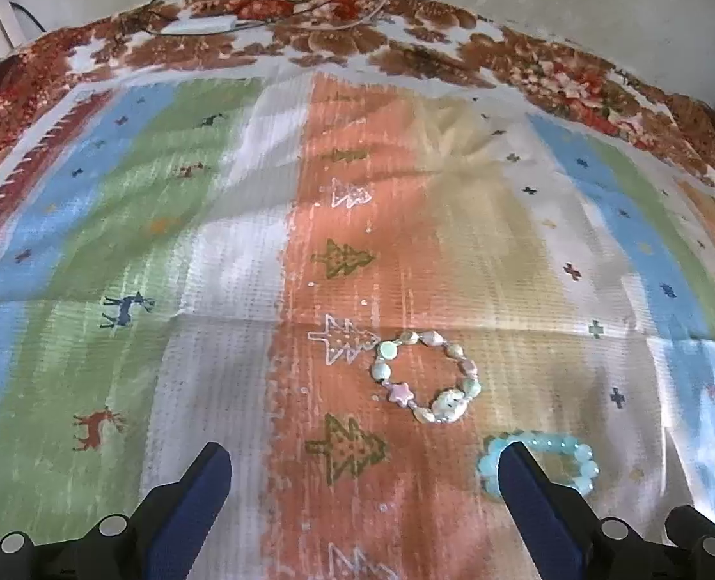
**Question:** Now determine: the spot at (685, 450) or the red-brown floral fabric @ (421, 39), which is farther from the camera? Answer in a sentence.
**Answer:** Depth comparison of the spot at (685, 450) and the red-brown floral fabric @ (421, 39): the farther is the red-brown floral fabric @ (421, 39).

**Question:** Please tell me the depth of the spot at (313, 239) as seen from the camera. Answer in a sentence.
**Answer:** The spot at (313, 239) has a depth from the camera of 284 mm.

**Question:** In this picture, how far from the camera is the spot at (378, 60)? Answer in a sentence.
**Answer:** The distance from the camera to the spot at (378, 60) is 564 mm.

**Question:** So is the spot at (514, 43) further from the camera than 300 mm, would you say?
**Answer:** Yes.

